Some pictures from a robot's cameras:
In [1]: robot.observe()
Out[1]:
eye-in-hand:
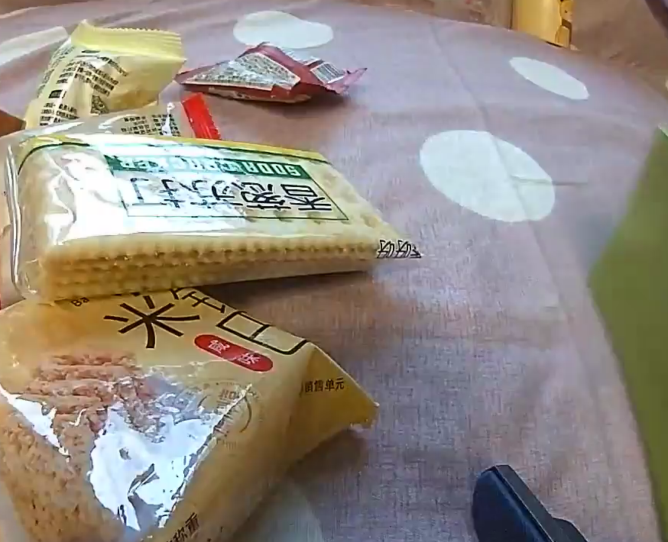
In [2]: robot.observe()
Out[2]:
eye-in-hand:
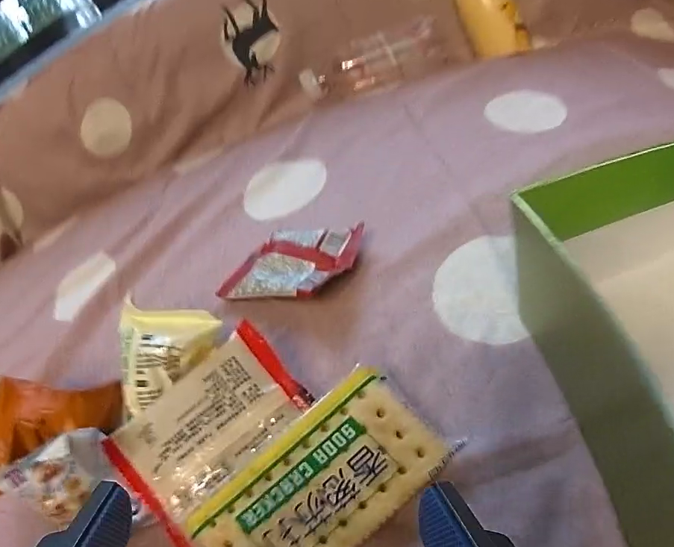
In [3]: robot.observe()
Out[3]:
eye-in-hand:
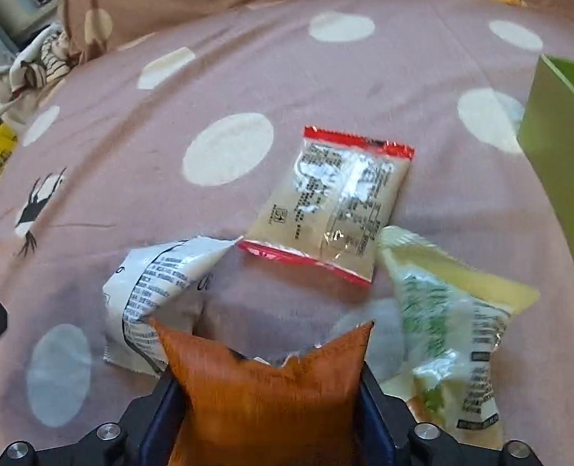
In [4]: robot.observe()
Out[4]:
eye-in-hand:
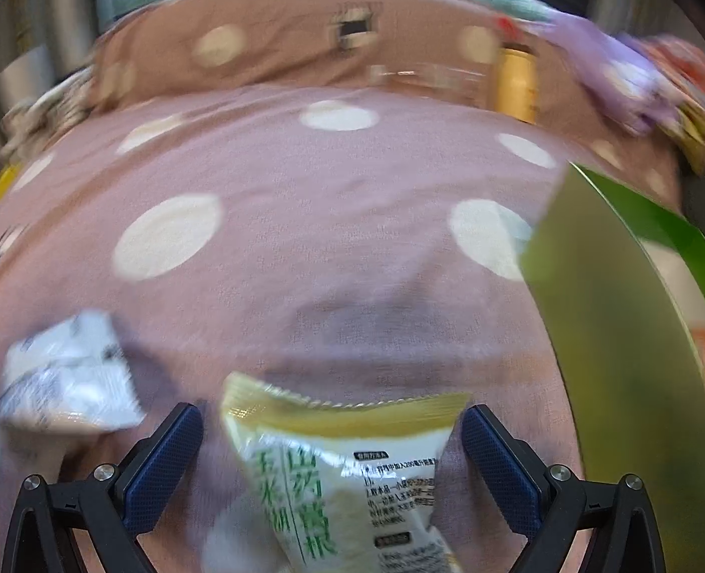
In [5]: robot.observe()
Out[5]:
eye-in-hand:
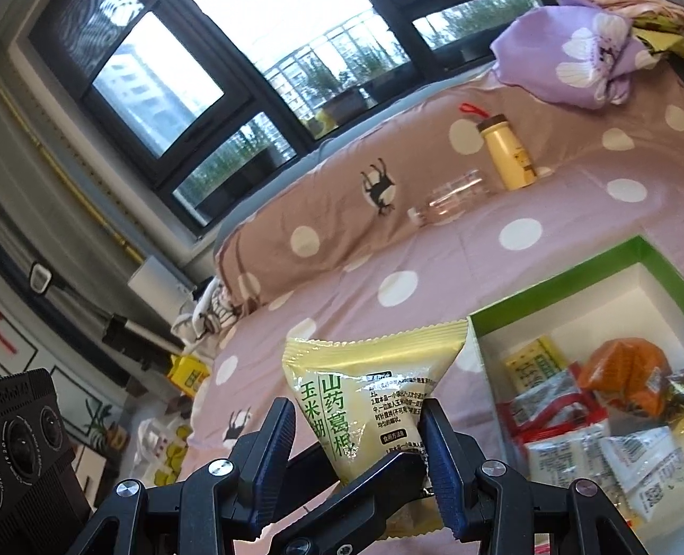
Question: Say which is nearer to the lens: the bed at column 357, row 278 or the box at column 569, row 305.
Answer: The box.

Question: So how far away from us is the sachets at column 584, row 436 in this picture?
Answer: 16.1 centimeters.

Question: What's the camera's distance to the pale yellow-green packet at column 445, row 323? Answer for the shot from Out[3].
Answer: 10.3 centimeters.

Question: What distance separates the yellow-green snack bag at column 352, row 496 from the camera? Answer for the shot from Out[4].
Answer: 5.9 centimeters.

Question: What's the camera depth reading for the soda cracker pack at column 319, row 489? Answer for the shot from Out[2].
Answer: 15.9 centimeters.

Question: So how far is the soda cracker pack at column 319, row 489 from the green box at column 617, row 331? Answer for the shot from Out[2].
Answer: 11.9 centimeters.

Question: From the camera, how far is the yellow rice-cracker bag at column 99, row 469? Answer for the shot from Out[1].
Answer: 5.7 centimeters.

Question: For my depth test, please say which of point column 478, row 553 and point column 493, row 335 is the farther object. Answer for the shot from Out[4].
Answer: Point column 493, row 335.

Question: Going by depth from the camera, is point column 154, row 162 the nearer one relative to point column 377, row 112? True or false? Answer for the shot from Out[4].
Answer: True.

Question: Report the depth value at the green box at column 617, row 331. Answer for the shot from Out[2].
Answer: 11.1 centimeters.

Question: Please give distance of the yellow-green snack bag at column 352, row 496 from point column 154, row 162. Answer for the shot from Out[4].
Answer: 26.4 centimeters.

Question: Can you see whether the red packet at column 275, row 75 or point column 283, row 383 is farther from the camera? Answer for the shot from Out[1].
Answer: The red packet at column 275, row 75.

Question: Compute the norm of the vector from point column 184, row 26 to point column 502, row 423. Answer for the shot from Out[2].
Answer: 49.6 centimeters.

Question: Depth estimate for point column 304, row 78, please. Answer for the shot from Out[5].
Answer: 112.8 centimeters.

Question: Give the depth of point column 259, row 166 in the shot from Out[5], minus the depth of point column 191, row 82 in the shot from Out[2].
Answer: 85.5 centimeters.

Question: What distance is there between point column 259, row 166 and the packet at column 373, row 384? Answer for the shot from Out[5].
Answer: 137.9 centimeters.

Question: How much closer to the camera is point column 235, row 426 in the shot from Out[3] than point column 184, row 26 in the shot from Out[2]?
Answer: 36.0 centimeters.

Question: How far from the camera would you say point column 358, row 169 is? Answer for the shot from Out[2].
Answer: 33.9 centimeters.

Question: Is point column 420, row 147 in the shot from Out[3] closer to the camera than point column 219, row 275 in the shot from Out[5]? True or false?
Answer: True.

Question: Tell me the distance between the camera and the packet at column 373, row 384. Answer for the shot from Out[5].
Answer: 10.6 centimeters.

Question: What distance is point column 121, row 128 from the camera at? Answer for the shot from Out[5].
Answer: 110.5 centimeters.

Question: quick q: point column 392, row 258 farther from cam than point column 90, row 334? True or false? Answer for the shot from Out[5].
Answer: False.

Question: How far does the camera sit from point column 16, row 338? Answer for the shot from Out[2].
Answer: 34.0 centimeters.

